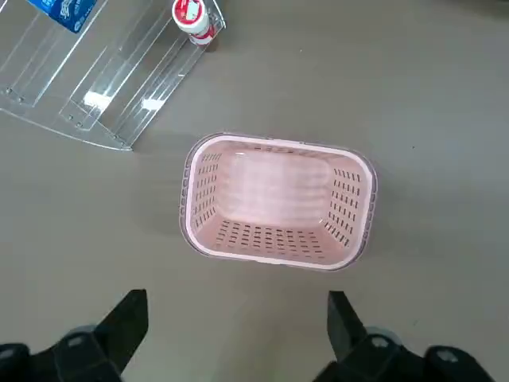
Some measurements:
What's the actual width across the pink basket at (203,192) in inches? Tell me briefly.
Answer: The width of the pink basket at (203,192) is 7.8 inches.
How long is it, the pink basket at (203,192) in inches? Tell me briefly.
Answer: Measured along its longest side, the pink basket at (203,192) is about 11.8 inches.
